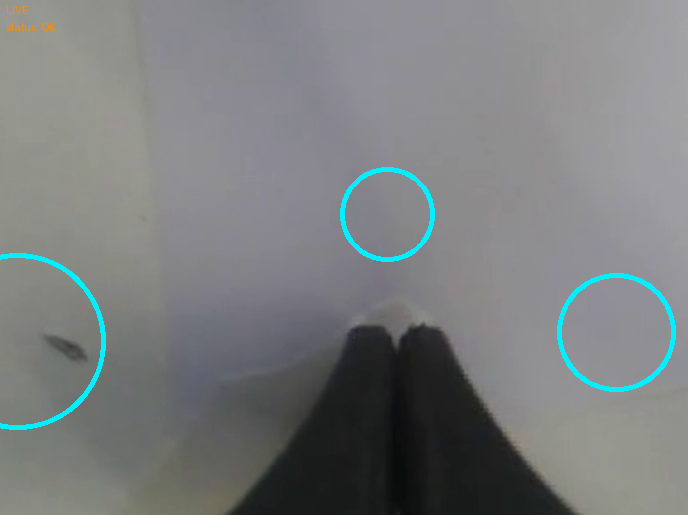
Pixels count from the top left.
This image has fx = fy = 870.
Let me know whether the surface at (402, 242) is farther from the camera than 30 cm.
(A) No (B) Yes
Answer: A
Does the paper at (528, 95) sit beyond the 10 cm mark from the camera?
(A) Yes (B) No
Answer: A
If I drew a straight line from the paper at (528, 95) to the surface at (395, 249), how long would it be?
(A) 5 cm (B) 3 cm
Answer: B
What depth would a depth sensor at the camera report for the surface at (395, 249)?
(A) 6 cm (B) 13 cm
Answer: B
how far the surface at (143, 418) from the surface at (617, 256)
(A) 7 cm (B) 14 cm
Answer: A
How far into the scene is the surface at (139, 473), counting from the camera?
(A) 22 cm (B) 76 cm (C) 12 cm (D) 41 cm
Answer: C
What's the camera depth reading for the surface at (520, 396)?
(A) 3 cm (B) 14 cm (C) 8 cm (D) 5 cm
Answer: B
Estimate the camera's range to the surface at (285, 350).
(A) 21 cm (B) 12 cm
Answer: B
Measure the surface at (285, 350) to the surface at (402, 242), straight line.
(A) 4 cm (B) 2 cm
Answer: B
